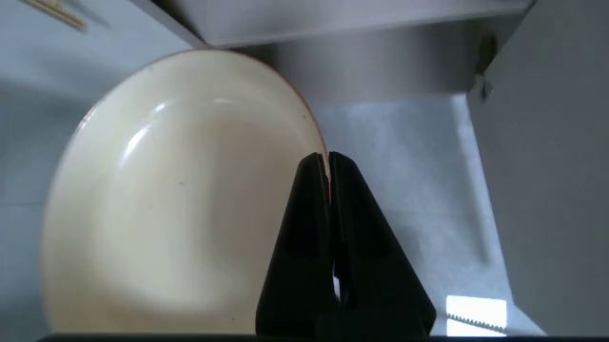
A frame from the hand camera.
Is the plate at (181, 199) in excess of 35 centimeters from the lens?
no
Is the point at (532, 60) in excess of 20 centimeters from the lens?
yes
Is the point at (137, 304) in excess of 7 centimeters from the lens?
yes
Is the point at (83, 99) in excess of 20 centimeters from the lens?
yes
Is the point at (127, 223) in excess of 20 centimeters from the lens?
no
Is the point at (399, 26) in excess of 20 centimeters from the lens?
yes
